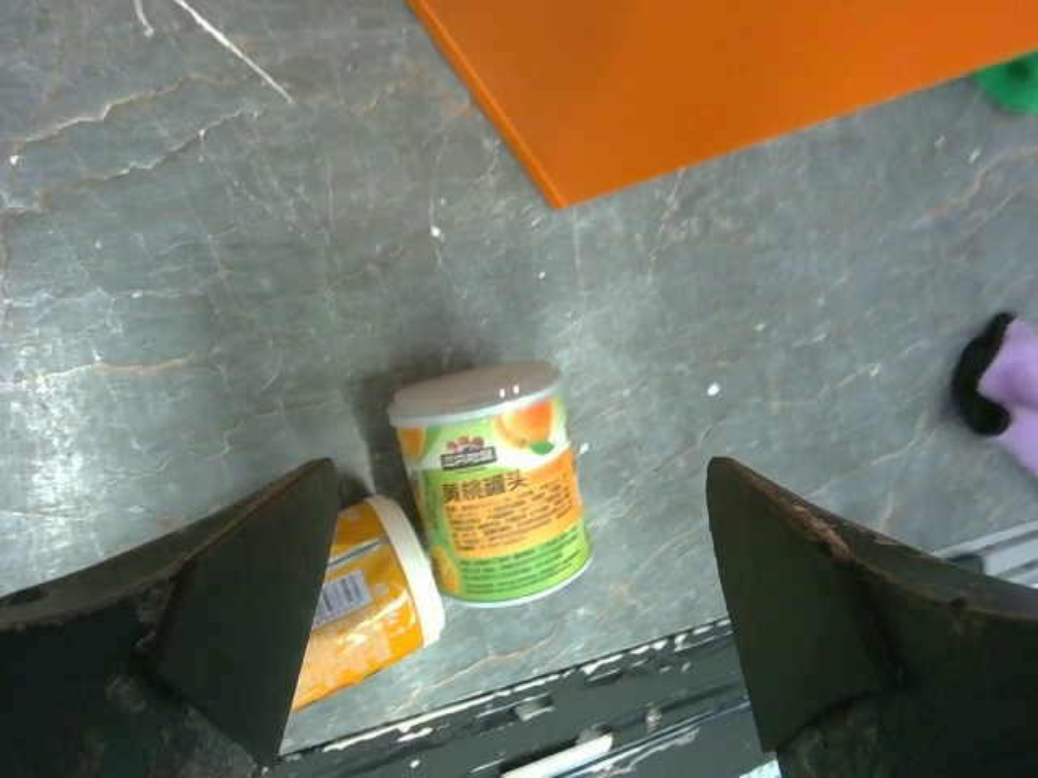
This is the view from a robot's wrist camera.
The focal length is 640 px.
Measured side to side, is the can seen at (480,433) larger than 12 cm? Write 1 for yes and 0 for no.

0

